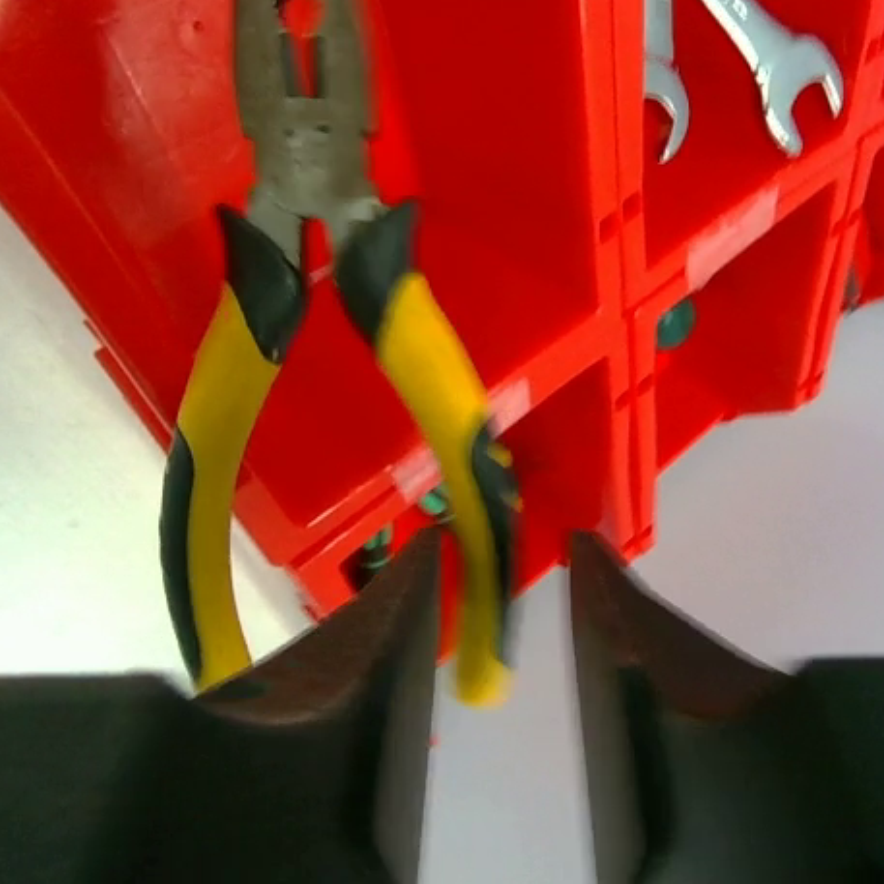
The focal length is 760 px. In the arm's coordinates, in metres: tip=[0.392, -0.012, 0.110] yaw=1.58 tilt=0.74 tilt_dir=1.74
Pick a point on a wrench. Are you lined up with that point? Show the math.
Wrench: pixel (784, 60)
Where the gripper would land if it went straight down: (480, 526)
Error right in the picture ≈ 0.167 m
Error up in the picture ≈ 0.044 m
Picture right, in the arm's axes = (cos(yaw), sin(yaw)) = (cos(1.58), sin(1.58)) = (-0.009, 1.000)
Picture up, in the arm's axes = (-sin(yaw), cos(yaw)) = (-1.000, -0.009)
Move = error right · picture right + error up · picture up = 0.167 · (-0.009, 1.000) + 0.044 · (-1.000, -0.009) = (-0.046, 0.167) m
New position = tip + move = (0.392, -0.012) + (-0.046, 0.167) = (0.346, 0.155) m
Length of the move = √((-0.046)² + 0.167²) = 0.173 m
Lined up (within 0.02 m)? 0.173 ≥ 0.02, so no
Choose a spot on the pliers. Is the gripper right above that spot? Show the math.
Pliers: pixel (306, 138)
Where the gripper would land if it went straight down: (480, 526)
Error right in the picture ≈ -0.004 m
Error up in the picture ≈ 0.070 m
Picture right, in the arm's axes = (cos(yaw), sin(yaw)) = (cos(1.58), sin(1.58)) = (-0.009, 1.000)
Picture up, in the arm's axes = (-sin(yaw), cos(yaw)) = (-1.000, -0.009)
Move = error right · picture right + error up · picture up = -0.004 · (-0.009, 1.000) + 0.070 · (-1.000, -0.009) = (-0.070, -0.005) m
New position = tip + move = (0.392, -0.012) + (-0.070, -0.005) = (0.322, -0.017) m
Length of the move = √((-0.070)² + (-0.005)²) = 0.070 m
Lined up (within 0.02 m)? 0.070 ≥ 0.02, so no
